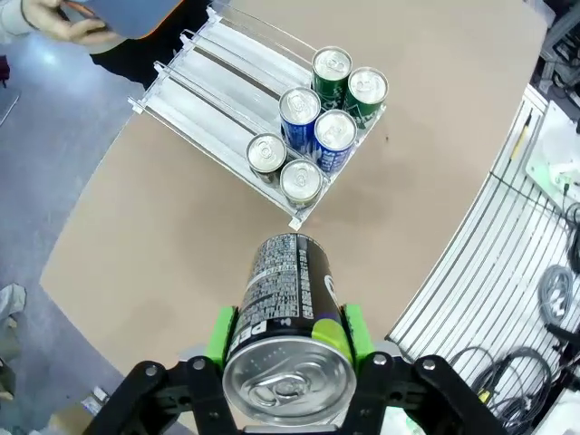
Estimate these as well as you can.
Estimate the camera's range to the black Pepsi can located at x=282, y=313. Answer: 11.6 cm.
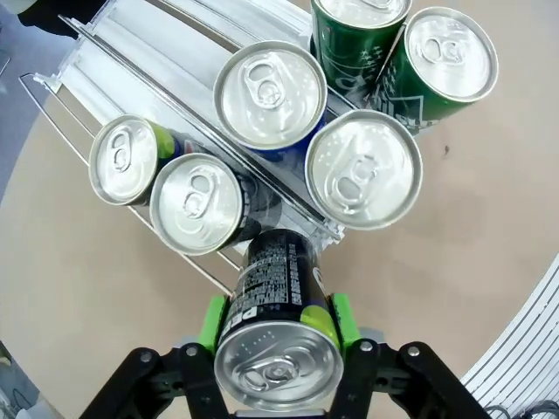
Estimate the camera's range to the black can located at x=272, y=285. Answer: 12.6 cm.
